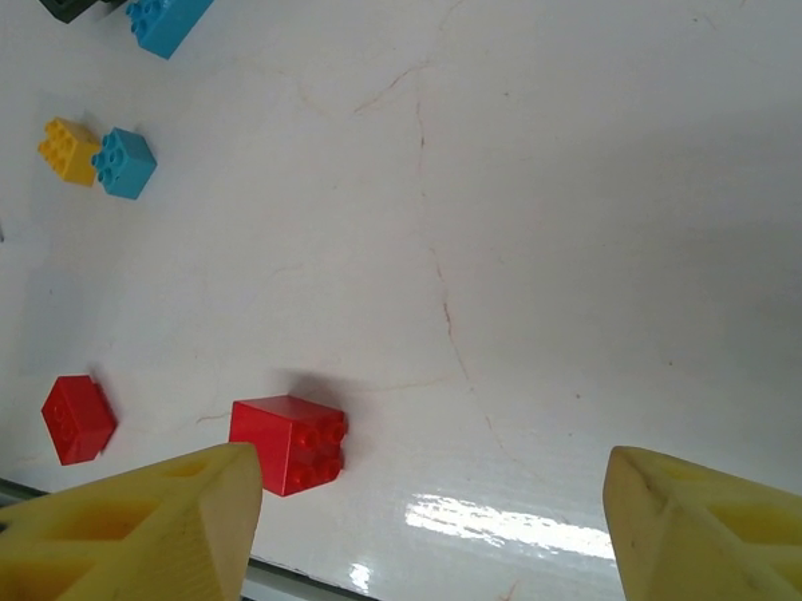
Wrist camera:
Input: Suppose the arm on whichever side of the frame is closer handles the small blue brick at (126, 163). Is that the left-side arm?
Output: yes
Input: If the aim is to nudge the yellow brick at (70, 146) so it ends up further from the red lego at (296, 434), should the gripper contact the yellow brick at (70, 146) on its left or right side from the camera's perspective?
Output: right
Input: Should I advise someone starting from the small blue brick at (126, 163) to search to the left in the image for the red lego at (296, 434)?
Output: no
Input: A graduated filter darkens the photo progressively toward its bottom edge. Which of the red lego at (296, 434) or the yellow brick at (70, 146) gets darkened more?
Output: the red lego
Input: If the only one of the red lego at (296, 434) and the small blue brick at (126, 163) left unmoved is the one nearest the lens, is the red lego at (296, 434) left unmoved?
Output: yes
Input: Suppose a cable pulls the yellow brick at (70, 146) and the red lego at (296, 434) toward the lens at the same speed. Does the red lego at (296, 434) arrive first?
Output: yes
